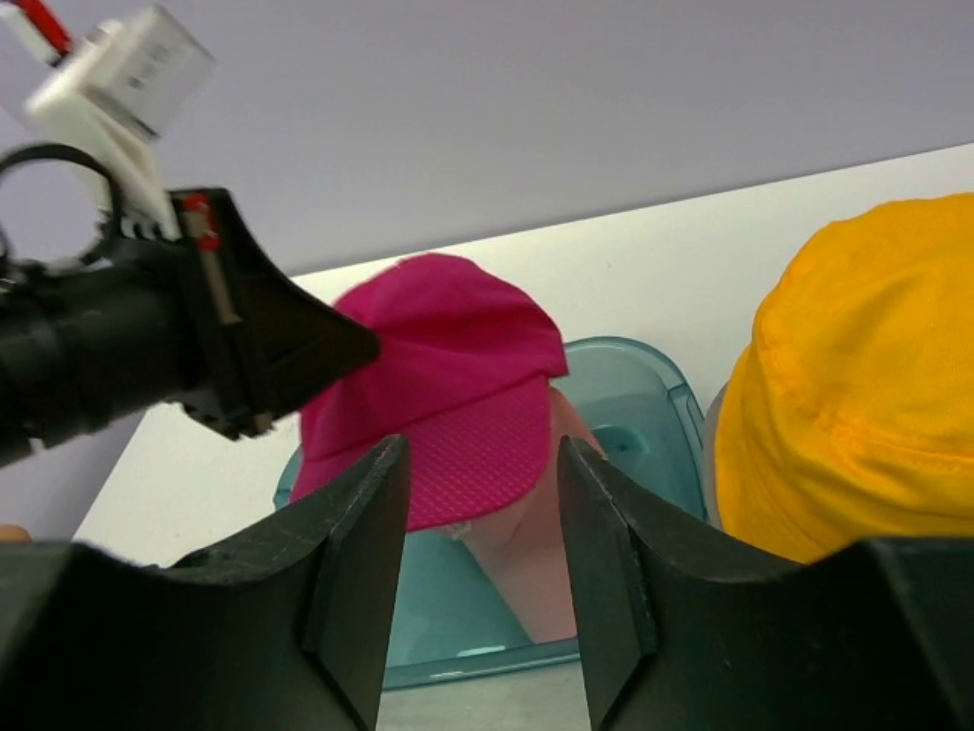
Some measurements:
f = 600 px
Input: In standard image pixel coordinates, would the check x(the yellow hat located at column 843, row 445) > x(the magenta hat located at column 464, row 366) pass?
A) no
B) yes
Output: B) yes
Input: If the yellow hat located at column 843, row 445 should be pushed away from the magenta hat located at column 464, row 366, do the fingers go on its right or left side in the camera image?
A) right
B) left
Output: B) left
